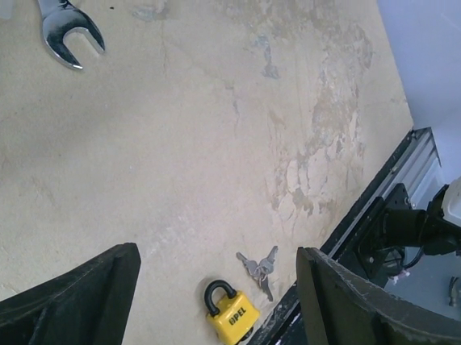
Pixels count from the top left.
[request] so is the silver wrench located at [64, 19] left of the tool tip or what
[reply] Yes.
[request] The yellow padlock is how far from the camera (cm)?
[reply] 35.6 cm.
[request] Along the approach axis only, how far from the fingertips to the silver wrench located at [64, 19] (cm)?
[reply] 21.2 cm.
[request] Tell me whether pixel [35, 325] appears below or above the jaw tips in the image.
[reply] Below.
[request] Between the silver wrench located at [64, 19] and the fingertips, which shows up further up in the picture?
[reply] The silver wrench located at [64, 19].
